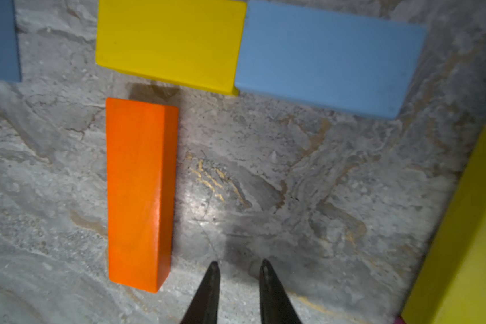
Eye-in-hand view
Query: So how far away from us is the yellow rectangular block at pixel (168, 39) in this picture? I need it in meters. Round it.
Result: 0.07 m
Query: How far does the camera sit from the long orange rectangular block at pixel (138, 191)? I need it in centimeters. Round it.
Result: 9 cm
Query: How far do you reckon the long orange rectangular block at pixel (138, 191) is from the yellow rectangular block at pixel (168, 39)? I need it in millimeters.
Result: 62 mm
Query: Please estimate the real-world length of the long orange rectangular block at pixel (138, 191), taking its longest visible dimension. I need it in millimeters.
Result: 88 mm
